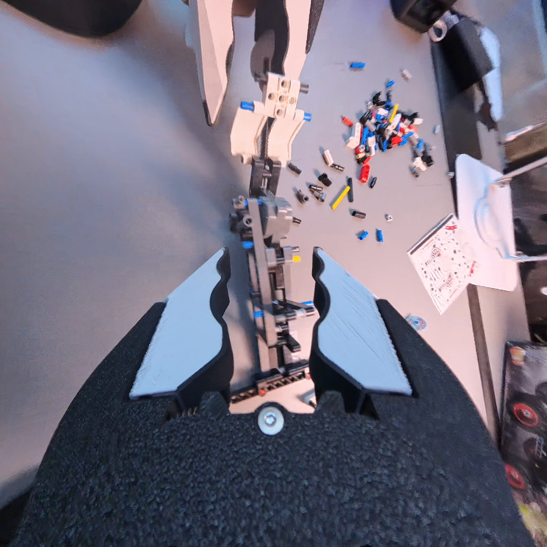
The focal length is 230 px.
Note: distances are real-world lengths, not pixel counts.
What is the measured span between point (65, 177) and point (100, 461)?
0.678 feet

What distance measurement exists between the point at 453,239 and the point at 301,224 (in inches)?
10.52

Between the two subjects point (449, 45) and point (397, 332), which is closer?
point (397, 332)

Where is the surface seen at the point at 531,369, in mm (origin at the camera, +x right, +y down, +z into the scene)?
(395, 146, 352)

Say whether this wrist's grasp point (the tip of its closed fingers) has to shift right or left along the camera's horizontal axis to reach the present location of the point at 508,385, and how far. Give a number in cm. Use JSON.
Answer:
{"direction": "right", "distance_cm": 37.3}

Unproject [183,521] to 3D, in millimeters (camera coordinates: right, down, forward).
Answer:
(-15, 42, 39)

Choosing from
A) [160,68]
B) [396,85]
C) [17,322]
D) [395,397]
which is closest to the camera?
[395,397]

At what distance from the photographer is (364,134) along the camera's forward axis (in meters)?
0.299

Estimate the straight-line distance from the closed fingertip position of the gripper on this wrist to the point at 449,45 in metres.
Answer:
0.556

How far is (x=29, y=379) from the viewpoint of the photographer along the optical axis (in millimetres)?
154

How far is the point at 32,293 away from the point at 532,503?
604mm

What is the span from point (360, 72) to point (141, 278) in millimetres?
386

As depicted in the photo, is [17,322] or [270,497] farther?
[17,322]

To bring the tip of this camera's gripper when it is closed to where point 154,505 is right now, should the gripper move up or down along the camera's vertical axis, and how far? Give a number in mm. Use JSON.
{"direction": "down", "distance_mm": 55}

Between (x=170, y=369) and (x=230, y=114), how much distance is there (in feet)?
0.830

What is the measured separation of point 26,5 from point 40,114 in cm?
7.9

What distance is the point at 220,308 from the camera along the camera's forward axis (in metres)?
0.106

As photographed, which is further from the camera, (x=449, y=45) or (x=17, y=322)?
(x=449, y=45)

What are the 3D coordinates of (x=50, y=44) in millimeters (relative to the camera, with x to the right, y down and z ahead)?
(-174, -179, 179)

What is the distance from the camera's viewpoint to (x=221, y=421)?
0.169 feet

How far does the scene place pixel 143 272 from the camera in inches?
7.39

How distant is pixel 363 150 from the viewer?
29.6cm

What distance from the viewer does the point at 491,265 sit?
15.46 inches

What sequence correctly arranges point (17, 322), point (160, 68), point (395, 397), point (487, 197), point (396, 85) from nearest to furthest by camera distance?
point (395, 397)
point (17, 322)
point (160, 68)
point (396, 85)
point (487, 197)

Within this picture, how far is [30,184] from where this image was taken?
165mm

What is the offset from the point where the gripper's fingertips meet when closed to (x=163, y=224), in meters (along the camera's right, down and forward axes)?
(-0.095, -0.028, 0.045)

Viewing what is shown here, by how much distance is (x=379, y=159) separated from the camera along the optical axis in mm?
315
